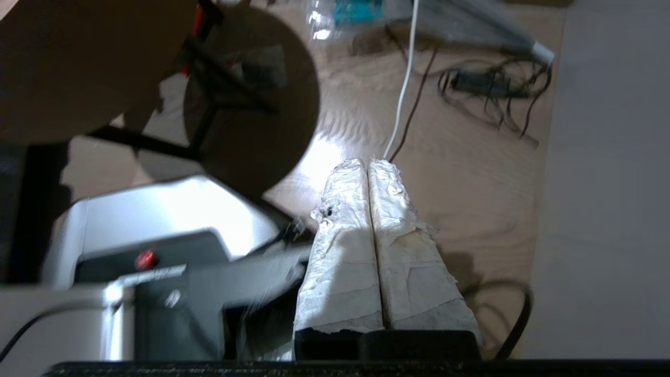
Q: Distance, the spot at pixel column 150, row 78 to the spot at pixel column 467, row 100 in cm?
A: 67.1 cm
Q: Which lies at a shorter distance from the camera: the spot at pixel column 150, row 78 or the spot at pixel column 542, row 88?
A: The spot at pixel column 150, row 78
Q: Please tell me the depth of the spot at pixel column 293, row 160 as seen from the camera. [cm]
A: 82.2 cm
